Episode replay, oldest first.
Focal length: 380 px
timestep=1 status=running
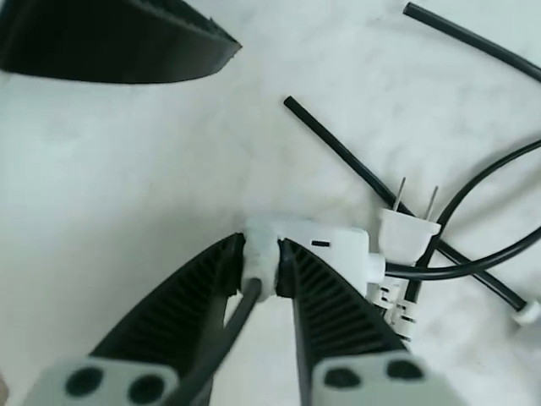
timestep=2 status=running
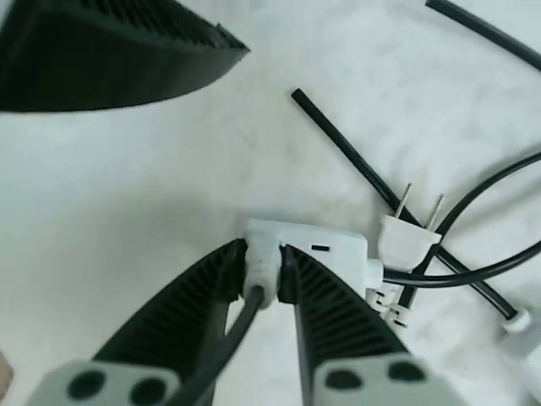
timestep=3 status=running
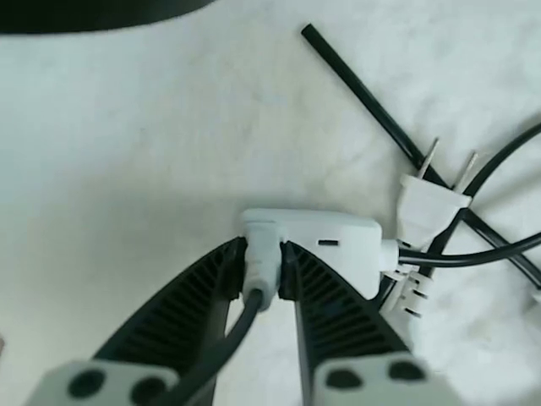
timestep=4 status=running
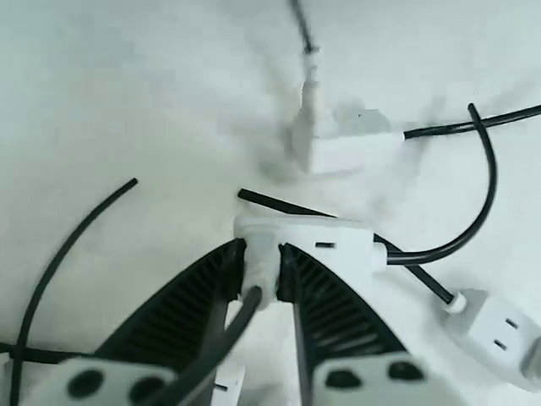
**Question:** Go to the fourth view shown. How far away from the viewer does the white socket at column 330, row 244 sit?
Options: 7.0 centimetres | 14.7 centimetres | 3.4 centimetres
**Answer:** 14.7 centimetres

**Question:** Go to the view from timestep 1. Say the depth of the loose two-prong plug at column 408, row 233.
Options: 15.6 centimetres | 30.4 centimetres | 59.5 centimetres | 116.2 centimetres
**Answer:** 15.6 centimetres

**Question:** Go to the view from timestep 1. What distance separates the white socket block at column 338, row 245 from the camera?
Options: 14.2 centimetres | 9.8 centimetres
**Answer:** 14.2 centimetres

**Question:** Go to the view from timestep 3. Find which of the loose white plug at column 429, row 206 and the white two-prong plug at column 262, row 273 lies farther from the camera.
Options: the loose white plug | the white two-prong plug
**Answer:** the loose white plug

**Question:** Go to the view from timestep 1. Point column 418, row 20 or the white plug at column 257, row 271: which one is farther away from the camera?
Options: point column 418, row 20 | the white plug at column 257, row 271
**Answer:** point column 418, row 20

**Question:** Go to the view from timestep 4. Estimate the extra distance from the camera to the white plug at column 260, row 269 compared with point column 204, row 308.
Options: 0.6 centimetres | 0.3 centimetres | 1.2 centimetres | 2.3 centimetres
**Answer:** 2.3 centimetres

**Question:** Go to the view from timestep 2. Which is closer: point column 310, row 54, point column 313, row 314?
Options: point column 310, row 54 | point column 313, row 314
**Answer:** point column 313, row 314

